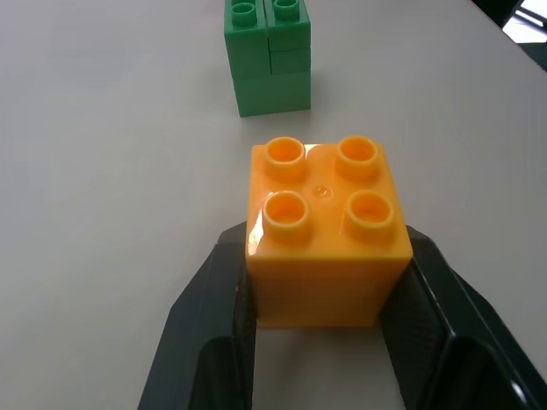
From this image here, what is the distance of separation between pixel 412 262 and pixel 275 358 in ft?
0.129

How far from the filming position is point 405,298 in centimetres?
7.0

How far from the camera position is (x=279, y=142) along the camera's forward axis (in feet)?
0.265

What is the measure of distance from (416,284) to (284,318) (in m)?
0.034

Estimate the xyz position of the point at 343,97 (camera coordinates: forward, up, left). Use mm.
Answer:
(155, 48, -31)

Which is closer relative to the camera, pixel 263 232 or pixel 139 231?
pixel 263 232

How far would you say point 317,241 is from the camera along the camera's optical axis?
68mm

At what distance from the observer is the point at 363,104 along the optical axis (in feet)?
0.491

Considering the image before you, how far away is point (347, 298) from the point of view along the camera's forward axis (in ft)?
0.254

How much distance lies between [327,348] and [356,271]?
1.01 inches

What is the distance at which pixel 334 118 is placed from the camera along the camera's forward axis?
0.146 metres

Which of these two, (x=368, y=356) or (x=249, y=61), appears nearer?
(x=368, y=356)

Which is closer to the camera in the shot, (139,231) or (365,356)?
(365,356)

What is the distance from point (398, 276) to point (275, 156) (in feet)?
0.125

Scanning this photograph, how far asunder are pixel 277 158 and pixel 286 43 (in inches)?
2.68

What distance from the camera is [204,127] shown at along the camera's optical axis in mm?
150

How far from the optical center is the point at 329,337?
8.4cm

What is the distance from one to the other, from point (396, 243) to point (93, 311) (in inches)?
3.36

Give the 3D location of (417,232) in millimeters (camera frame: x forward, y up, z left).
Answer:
(78, -6, -33)

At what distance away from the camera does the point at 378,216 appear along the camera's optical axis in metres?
0.071

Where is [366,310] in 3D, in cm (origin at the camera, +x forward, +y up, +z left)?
(8.3, -2.5, -2.2)
